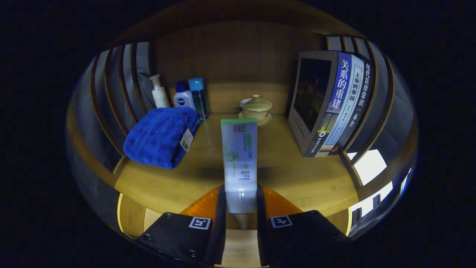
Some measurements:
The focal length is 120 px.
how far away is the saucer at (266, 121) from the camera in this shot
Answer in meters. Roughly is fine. It's about 0.31 m away.
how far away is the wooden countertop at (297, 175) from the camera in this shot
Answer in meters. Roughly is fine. It's about 0.20 m away.
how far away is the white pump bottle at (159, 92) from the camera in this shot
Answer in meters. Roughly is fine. It's about 0.29 m away.
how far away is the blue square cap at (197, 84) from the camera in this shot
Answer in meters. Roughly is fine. It's about 0.27 m away.
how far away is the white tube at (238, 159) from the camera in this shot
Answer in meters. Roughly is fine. It's about 0.12 m away.
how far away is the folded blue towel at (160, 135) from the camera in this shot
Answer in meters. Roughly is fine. It's about 0.21 m away.
